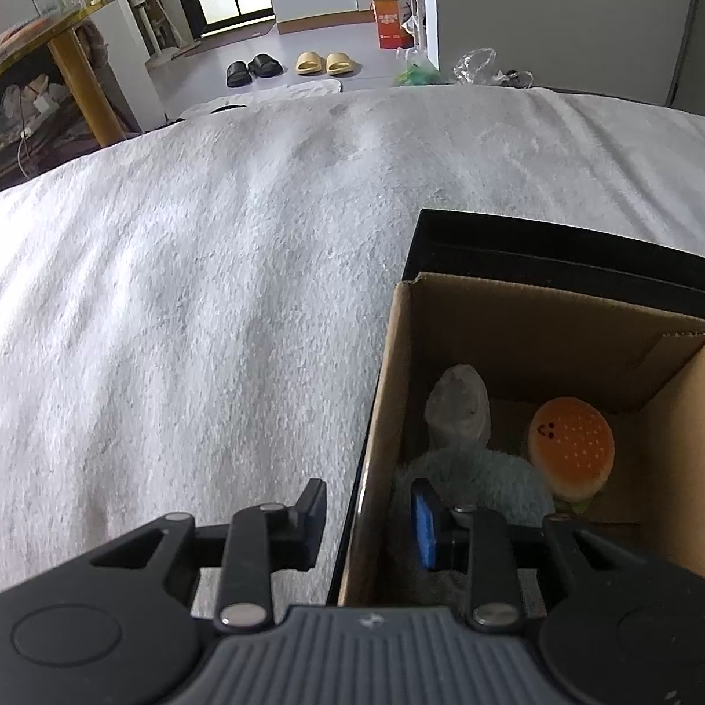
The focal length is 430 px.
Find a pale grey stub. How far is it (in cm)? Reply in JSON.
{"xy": [459, 400], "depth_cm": 18.7}
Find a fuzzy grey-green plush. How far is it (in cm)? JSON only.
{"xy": [491, 470], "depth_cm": 15.4}
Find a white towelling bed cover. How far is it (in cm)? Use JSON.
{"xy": [172, 290], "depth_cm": 31.4}
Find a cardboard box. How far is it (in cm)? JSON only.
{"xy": [682, 458], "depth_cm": 15.4}
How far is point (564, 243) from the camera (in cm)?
26.0
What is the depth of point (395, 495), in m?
0.16
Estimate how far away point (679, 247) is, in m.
0.28
